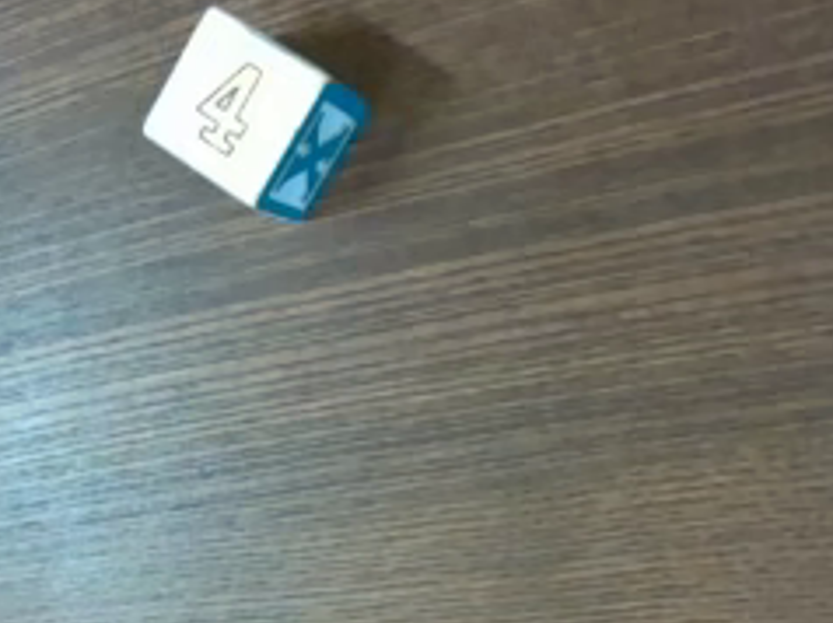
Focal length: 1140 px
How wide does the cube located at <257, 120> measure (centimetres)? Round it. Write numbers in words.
Four centimetres
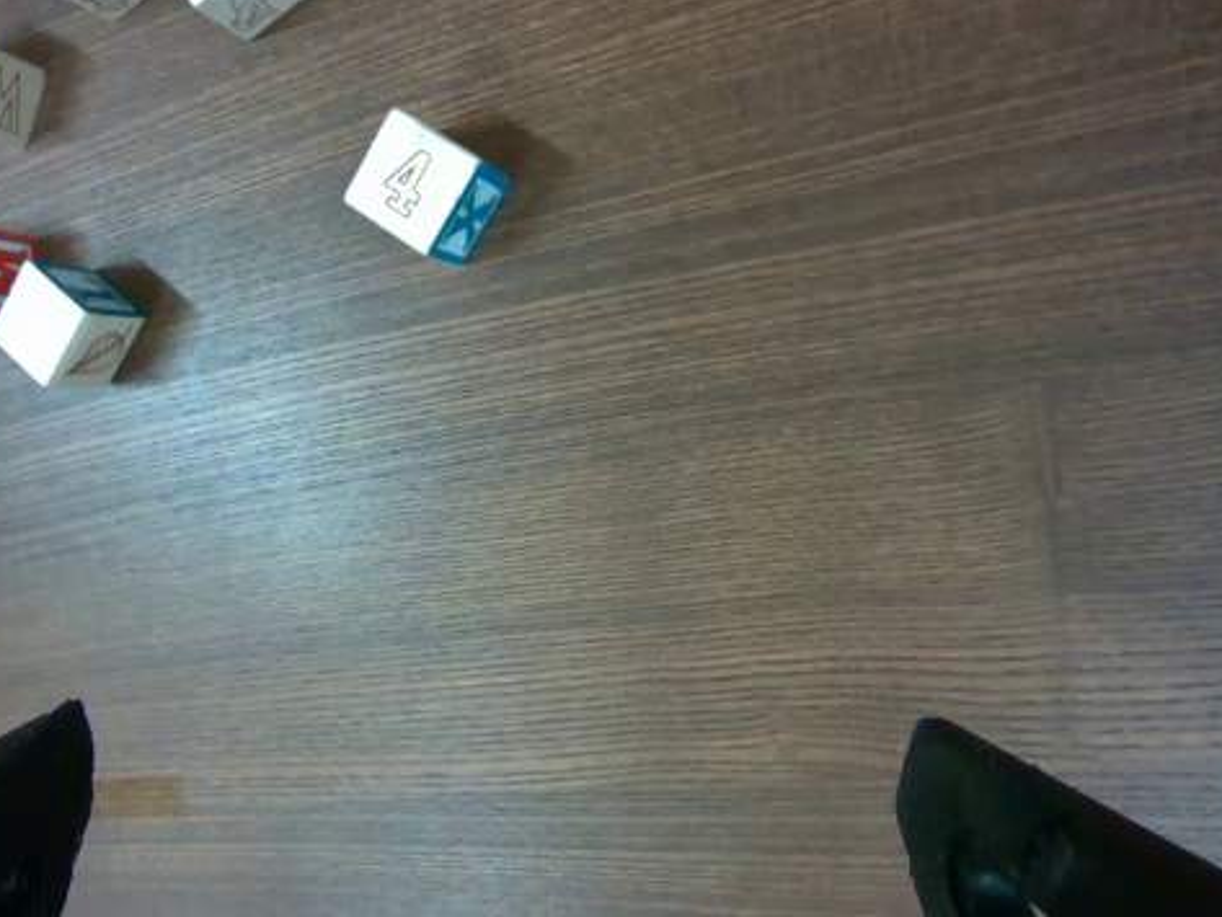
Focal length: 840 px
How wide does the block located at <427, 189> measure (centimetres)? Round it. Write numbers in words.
Four centimetres
